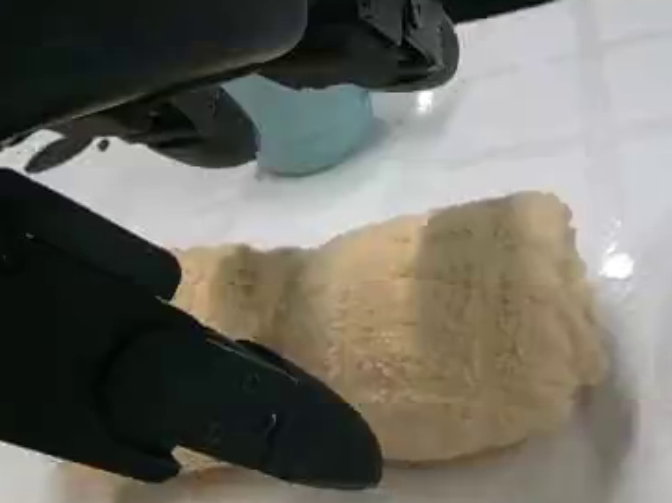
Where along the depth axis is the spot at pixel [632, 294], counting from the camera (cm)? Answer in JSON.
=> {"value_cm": 22.8}
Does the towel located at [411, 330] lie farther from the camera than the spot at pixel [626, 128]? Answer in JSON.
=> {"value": false}
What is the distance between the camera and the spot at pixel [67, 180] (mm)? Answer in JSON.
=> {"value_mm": 498}
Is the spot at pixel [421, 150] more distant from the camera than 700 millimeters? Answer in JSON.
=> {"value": false}
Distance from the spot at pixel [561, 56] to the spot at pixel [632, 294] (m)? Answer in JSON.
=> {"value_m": 0.193}
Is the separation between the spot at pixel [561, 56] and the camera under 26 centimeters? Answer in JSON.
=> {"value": false}
